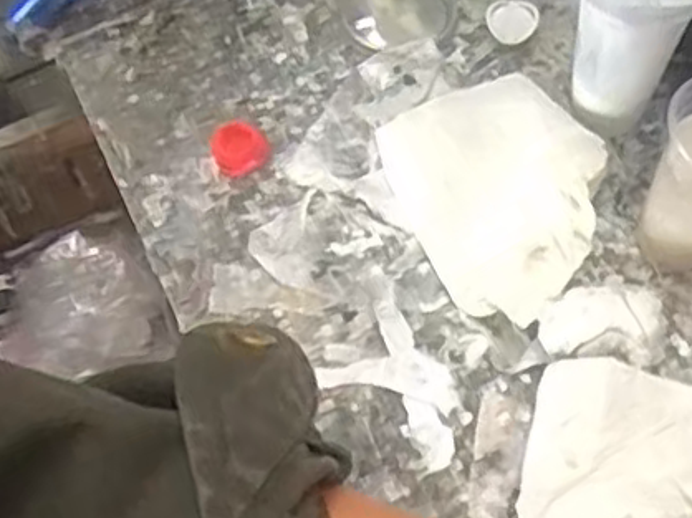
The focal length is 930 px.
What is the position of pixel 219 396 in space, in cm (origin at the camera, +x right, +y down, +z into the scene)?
(-3.4, 3.6, 25.7)

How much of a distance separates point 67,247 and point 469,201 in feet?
1.091

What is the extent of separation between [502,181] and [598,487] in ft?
0.700

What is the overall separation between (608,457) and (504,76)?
12.12 inches

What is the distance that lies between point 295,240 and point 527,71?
0.239 metres

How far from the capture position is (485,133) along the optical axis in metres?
0.659

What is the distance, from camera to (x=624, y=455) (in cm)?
54.2

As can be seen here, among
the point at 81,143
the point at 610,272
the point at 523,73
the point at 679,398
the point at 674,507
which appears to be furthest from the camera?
the point at 81,143

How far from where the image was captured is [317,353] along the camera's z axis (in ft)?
2.047

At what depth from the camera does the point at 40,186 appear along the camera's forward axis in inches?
35.54

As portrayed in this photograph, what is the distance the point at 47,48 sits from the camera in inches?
30.51

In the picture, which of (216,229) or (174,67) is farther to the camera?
(174,67)

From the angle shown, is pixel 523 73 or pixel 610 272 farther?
pixel 523 73

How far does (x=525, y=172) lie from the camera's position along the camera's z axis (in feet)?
2.094

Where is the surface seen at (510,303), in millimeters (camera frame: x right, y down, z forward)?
(109, 28, 615)

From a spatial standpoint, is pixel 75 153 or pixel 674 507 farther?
pixel 75 153

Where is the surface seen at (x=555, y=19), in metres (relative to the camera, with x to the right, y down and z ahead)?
(0.176, -0.201, 0.755)

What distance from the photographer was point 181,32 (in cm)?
77.0

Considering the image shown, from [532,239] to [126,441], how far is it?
41.6 centimetres

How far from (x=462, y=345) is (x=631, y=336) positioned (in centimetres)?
10.9

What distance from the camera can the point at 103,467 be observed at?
0.245m

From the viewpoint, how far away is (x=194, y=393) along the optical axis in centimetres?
26.1

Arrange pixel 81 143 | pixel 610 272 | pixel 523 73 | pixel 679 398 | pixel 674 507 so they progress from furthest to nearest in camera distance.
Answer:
1. pixel 81 143
2. pixel 523 73
3. pixel 610 272
4. pixel 679 398
5. pixel 674 507
